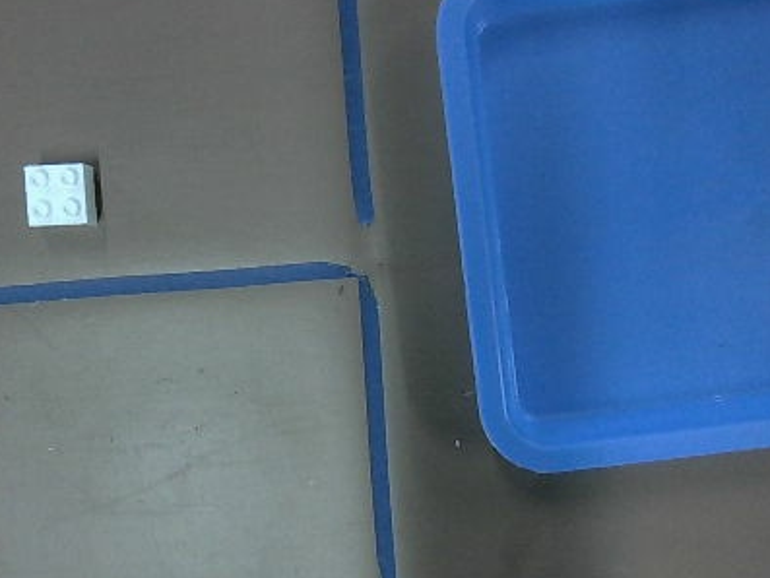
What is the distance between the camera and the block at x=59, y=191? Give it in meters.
It's roughly 0.49 m from the lens.
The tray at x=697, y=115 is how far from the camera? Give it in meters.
Approximately 0.48 m.
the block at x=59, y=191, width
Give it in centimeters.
Maybe 4 cm.
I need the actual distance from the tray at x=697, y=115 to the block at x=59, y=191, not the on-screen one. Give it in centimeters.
approx 34 cm
